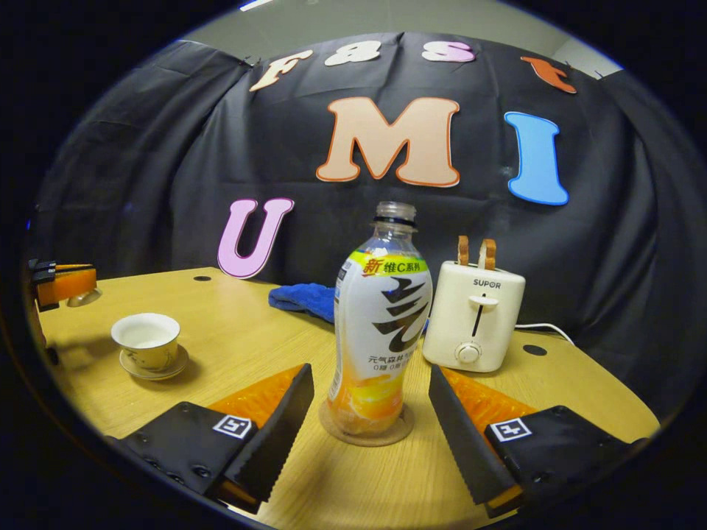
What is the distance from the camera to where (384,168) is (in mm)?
578

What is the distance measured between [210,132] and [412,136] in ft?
3.09

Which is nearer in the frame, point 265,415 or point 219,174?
point 265,415

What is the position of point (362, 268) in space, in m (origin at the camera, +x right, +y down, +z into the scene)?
(0.005, 0.002, 0.134)

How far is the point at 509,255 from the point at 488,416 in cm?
50.2

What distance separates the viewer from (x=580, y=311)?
369mm

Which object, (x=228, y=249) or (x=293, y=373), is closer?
(x=293, y=373)

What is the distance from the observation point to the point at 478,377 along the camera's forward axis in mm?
278

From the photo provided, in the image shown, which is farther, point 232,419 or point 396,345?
point 396,345

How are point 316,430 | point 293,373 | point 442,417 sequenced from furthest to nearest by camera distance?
point 316,430, point 293,373, point 442,417

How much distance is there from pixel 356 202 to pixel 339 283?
0.52m

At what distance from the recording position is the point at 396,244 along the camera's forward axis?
0.14 metres

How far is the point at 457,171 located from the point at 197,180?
1040 mm

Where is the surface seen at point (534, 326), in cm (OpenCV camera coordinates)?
(44.7, 17.5, 44.4)

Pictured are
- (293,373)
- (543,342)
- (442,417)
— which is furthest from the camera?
(543,342)

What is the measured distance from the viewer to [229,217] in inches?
32.69

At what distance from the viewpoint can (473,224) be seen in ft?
1.64

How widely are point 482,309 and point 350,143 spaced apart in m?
0.59

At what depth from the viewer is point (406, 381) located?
27.4 cm

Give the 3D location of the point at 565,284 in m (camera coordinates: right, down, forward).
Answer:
(0.501, 0.050, 0.393)

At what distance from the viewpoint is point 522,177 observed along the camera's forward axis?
0.42 metres

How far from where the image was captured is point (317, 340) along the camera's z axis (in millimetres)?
380

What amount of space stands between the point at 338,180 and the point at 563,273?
647 millimetres
